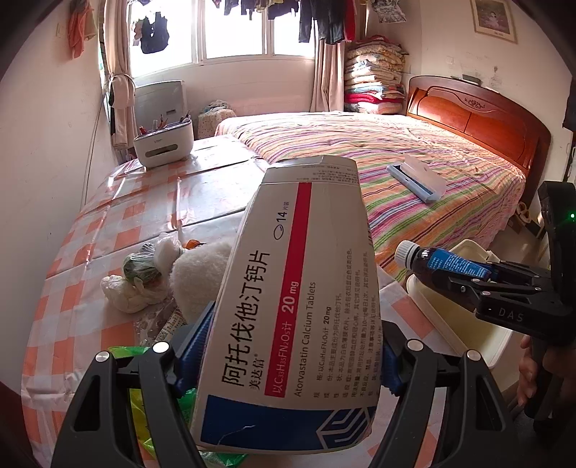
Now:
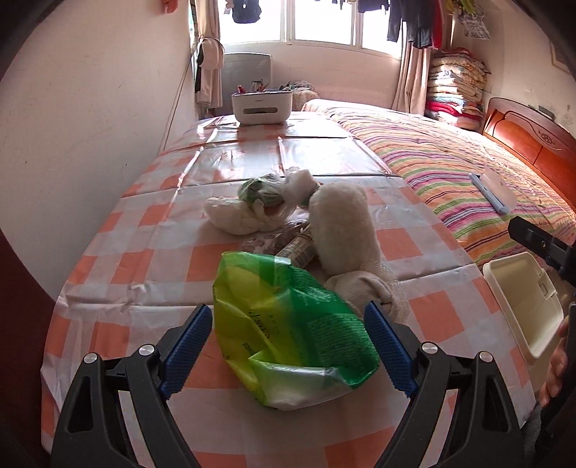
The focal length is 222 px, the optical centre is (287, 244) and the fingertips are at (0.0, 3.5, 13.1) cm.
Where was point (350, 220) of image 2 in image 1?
[205, 296]
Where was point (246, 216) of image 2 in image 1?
[131, 295]
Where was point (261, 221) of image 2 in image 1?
[146, 297]
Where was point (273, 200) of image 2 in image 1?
[150, 274]
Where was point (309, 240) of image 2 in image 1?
[181, 317]
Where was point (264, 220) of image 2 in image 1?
[149, 295]
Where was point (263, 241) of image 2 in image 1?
[146, 321]
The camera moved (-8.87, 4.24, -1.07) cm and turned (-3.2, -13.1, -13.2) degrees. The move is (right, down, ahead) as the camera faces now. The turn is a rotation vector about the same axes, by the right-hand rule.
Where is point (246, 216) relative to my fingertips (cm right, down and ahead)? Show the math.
In image 1: (131, 295)
Lens distortion: too large to triangulate
Depth ≈ 25.5 cm
Right of the camera ≈ -4.9 cm
Down from the camera ≈ -3.2 cm
From the fingertips = (right, down, depth) - fingertips = (-4.9, -3.2, 25.5) - (0.0, 3.5, 13.1) = (-4.9, -6.7, 12.4) cm
Would closing now pinch that exact spot? no
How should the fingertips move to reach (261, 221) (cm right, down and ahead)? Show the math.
In image 1: (146, 297)
Lens distortion: too large to triangulate
Depth ≈ 25.9 cm
Right of the camera = (x - centre x) * depth / focal length = (261 - 287) * 25.9 / 222 = -3.0 cm
Down from the camera = (y - centre y) * depth / focal length = (221 - 244) * 25.9 / 222 = -2.7 cm
From the fingertips = (right, down, depth) - fingertips = (-3.0, -2.7, 25.9) - (0.0, 3.5, 13.1) = (-3.0, -6.2, 12.8) cm
Would closing now pinch that exact spot? no
